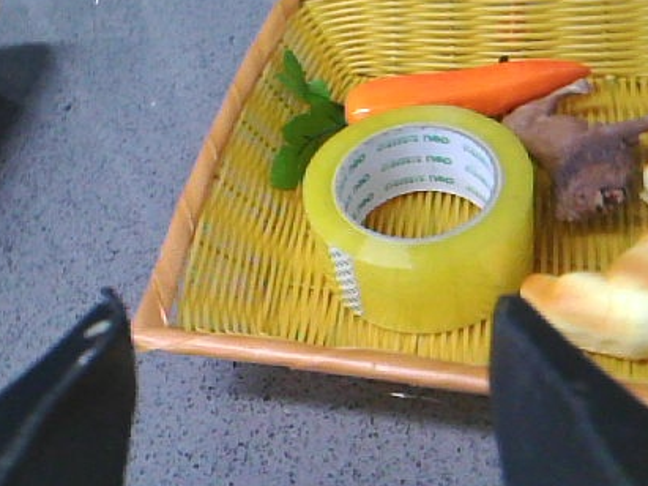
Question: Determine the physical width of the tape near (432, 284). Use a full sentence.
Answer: The width of the tape near (432, 284) is 102 mm.

